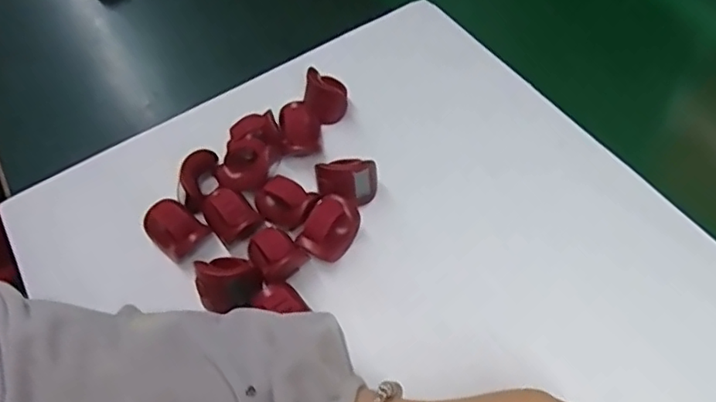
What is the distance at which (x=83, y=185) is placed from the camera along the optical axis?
466 mm

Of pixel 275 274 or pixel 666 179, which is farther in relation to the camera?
pixel 666 179

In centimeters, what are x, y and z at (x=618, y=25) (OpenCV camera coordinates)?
(50.6, -33.9, 118.7)

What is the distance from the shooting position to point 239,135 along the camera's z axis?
416mm

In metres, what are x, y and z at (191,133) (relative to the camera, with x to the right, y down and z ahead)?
(-0.132, -0.054, 0.485)

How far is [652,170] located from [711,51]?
0.27 m

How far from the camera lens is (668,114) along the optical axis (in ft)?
4.21

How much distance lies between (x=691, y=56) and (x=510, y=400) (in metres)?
1.21

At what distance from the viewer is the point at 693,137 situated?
51.25 inches

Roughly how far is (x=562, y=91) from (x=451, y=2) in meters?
0.38

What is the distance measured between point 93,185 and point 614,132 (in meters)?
1.12

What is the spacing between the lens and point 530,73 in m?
1.20

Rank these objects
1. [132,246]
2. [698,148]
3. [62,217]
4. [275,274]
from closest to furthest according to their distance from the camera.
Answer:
[275,274] → [62,217] → [132,246] → [698,148]

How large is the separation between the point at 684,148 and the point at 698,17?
0.891 ft

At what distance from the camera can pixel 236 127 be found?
41.7cm

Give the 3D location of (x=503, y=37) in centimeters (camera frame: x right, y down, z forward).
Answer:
(26.6, -29.8, 111.6)

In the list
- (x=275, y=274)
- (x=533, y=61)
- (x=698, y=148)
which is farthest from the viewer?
(x=698, y=148)

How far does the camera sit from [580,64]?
121.5cm

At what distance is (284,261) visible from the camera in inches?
13.94

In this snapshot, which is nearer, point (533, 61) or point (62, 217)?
point (62, 217)

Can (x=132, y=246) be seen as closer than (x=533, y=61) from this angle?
Yes

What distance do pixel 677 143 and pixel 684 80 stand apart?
135 millimetres

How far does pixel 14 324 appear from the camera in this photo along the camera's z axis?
28.1cm
